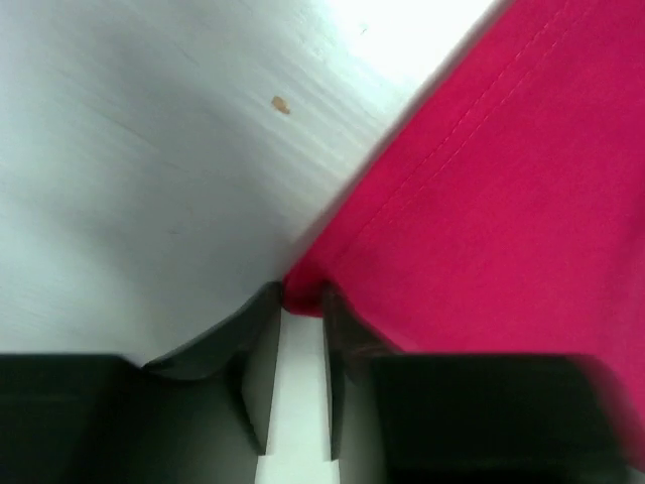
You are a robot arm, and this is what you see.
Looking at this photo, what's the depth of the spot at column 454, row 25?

Around 105 mm.

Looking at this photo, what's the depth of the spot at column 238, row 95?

Around 109 mm.

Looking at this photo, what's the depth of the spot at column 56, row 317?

Around 144 mm.

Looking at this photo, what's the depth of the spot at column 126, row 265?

Around 135 mm.

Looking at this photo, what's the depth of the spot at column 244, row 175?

Around 122 mm.

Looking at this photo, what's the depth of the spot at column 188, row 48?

Around 102 mm.

